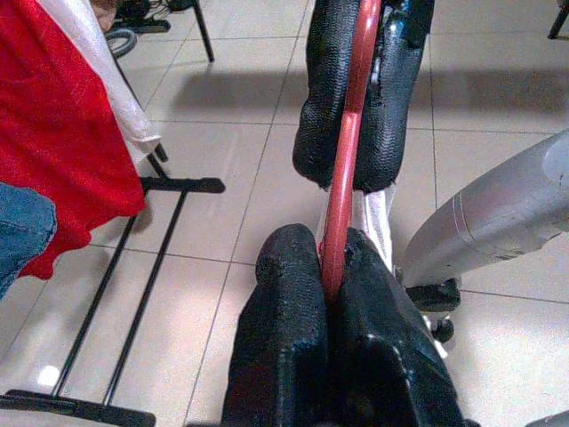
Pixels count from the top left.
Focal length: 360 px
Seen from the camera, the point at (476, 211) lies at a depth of 39.4 centimeters.
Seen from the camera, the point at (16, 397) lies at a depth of 83.8 centimeters.
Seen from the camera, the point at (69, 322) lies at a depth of 95.0 centimeters.
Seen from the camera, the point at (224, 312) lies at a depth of 90.4 centimeters.
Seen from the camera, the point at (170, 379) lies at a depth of 83.7 centimeters.
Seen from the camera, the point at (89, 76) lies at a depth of 62.8 centimeters.
